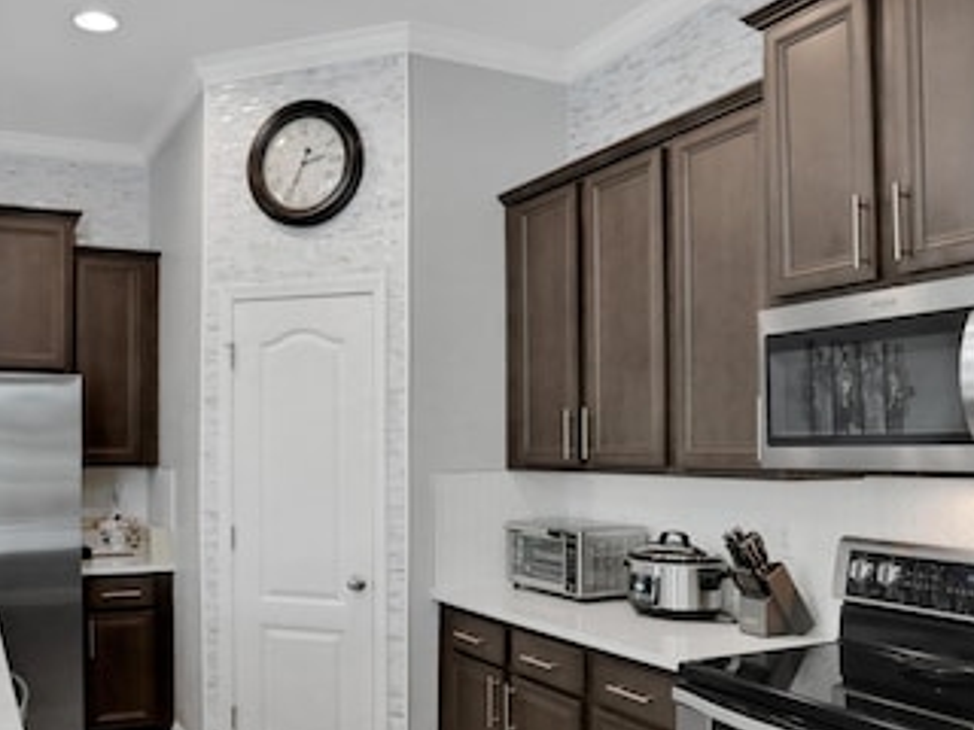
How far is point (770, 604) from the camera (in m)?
2.982
